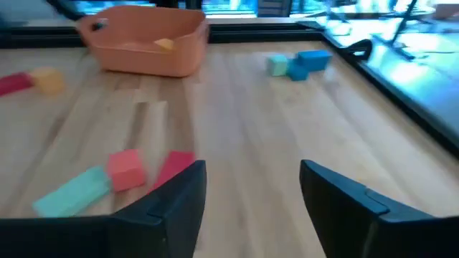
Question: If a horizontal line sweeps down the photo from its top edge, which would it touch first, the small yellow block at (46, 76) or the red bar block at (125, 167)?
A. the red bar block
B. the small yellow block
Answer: B

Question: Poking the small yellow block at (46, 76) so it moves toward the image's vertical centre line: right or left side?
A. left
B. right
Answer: A

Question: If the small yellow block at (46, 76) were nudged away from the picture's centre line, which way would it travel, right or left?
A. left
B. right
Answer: A

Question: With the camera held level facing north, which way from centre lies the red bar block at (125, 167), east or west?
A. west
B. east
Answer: A

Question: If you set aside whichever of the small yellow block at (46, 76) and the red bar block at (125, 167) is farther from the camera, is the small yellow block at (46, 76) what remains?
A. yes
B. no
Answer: B

